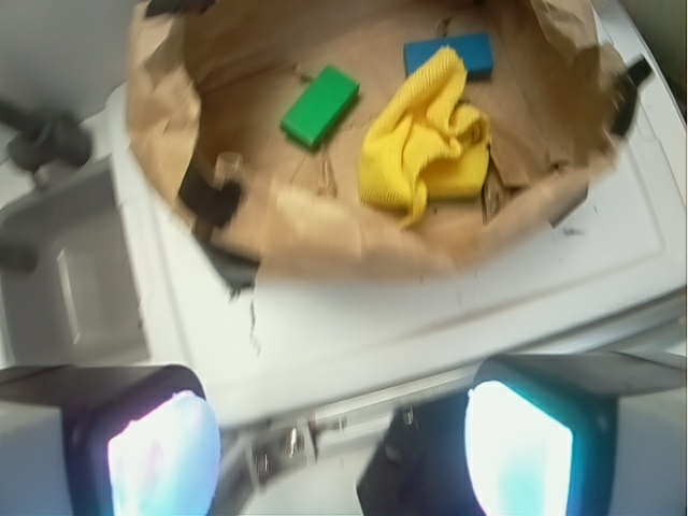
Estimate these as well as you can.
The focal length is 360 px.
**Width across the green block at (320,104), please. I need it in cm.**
3 cm

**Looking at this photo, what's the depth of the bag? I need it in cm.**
28 cm

